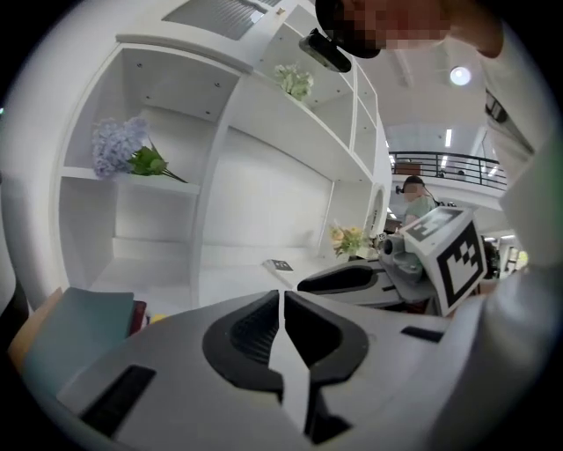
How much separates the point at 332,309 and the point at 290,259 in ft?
1.999

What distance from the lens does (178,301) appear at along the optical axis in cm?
22.6

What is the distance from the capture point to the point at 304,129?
1.134 ft

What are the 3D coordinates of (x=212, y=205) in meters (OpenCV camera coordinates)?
(-0.235, -0.067, 0.421)

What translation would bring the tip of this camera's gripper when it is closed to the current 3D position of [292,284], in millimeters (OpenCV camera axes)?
(29, 149, 316)

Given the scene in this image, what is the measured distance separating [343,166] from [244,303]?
0.620 m

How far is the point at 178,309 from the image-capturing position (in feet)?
0.682

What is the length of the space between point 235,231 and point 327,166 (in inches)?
19.99

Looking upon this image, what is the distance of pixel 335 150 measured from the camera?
41.6cm

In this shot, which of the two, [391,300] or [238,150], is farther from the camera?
[238,150]

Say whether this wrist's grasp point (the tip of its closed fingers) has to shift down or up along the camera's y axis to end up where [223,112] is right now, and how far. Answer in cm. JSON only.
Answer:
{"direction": "up", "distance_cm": 25.8}

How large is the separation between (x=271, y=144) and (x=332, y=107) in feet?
1.129

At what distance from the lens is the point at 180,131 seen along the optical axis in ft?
0.977

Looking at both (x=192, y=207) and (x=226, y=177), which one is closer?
(x=192, y=207)

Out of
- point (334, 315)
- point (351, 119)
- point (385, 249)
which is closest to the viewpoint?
point (334, 315)

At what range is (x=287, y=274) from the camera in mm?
491

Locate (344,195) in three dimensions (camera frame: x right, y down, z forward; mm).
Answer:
(365, -175, 719)

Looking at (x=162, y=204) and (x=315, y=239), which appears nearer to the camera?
(x=162, y=204)

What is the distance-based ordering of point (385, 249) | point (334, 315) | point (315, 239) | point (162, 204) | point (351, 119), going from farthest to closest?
point (315, 239) > point (351, 119) > point (162, 204) > point (385, 249) > point (334, 315)

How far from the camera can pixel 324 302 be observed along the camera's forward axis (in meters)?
0.082

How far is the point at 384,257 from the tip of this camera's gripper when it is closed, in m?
0.116

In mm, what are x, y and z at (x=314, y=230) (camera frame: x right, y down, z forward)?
(197, 31, 776)

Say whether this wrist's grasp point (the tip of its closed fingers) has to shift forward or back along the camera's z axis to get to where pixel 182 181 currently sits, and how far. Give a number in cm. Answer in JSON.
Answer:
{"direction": "forward", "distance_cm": 18.6}

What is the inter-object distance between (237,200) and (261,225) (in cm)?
14.4

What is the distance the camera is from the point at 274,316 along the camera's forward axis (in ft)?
0.305

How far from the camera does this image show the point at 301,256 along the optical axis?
718 mm

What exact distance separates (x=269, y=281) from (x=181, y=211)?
375 mm
